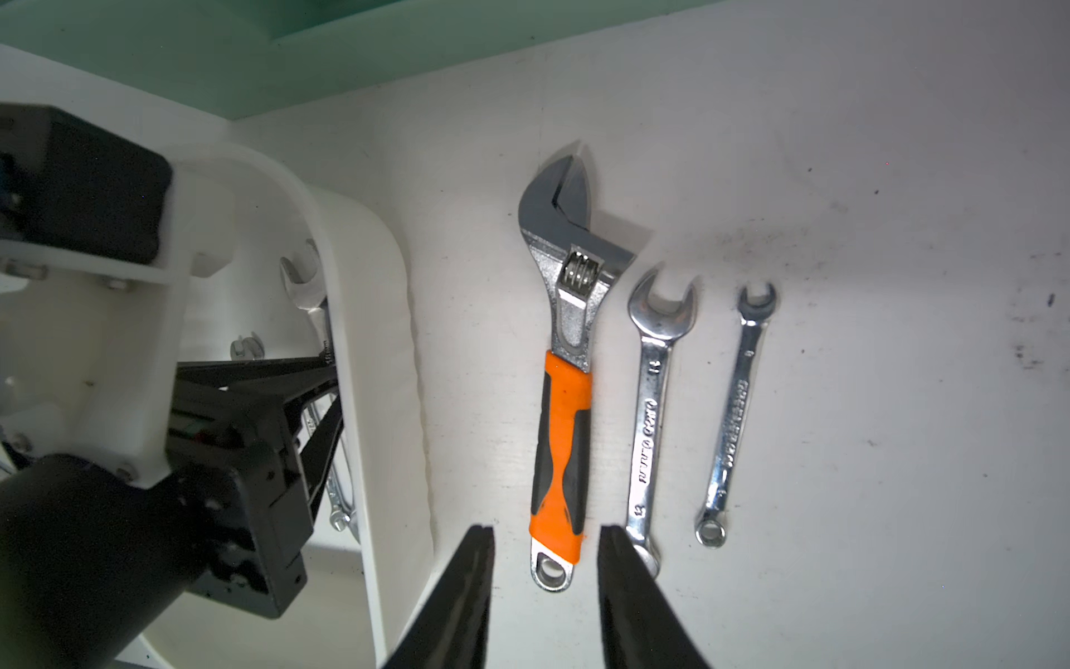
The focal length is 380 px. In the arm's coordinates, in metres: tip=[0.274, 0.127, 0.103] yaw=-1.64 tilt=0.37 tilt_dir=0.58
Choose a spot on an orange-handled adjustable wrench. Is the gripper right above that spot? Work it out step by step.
Orange-handled adjustable wrench: at (564, 429)
Where the gripper would land: (579, 416)
Gap right in the picture ≈ -0.007 m
Gap up in the picture ≈ -0.006 m
Picture right, in the arm's axes = (cos(yaw), sin(yaw)) = (cos(-1.64), sin(-1.64)) = (-0.069, -0.998)
Picture up, in the arm's axes = (-sin(yaw), cos(yaw)) = (0.998, -0.069)
Move = gap right * picture right + gap up * picture up = -0.007 * (-0.069, -0.998) + (-0.006) * (0.998, -0.069) = (-0.006, 0.007) m
Target = tip + move = (0.274, 0.127) + (-0.006, 0.007) = (0.268, 0.134) m
Length of the move = sqrt((-0.006)^2 + 0.007^2) = 0.009 m
Lined up (within 0.02 m)? 0.009 < 0.02, so yes
